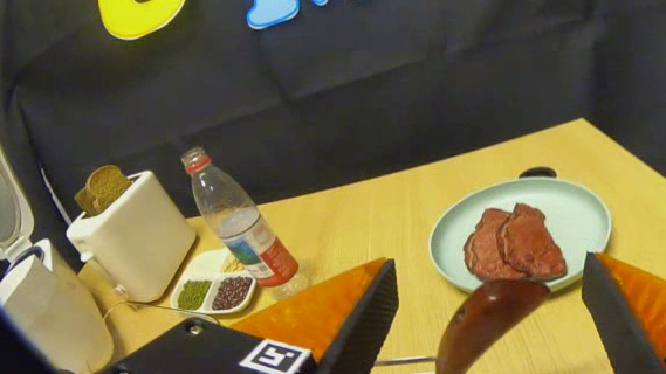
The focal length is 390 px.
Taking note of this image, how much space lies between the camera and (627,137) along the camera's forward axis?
576mm

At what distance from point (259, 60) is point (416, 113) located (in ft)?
1.156

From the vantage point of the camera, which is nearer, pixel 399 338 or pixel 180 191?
pixel 399 338

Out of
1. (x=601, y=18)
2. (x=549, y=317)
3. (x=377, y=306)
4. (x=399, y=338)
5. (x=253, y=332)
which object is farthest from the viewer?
(x=601, y=18)

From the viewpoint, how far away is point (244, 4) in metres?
0.688

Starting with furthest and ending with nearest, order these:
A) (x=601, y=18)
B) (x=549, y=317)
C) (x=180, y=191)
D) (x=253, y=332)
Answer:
(x=180, y=191) > (x=601, y=18) > (x=549, y=317) > (x=253, y=332)

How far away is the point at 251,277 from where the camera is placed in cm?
50.6

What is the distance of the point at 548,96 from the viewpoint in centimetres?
62.0

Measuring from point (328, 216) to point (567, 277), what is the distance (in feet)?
1.281

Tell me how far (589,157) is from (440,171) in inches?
9.14

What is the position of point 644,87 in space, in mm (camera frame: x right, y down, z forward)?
(587, -199, 515)

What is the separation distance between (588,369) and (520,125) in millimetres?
590

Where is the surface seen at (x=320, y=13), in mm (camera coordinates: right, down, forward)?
(-46, -368, 665)

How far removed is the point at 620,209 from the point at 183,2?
892 millimetres

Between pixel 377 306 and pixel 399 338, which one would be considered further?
pixel 399 338

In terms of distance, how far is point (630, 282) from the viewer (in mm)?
99

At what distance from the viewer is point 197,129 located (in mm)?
850

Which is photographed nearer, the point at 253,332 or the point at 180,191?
the point at 253,332

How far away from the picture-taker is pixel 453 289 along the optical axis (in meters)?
0.359

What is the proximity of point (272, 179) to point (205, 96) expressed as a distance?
0.850ft

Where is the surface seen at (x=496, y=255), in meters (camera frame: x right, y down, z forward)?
(0.154, 0.082, 0.346)

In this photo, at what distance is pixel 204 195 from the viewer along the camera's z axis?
15.69 inches

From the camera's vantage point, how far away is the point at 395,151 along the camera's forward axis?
0.769m
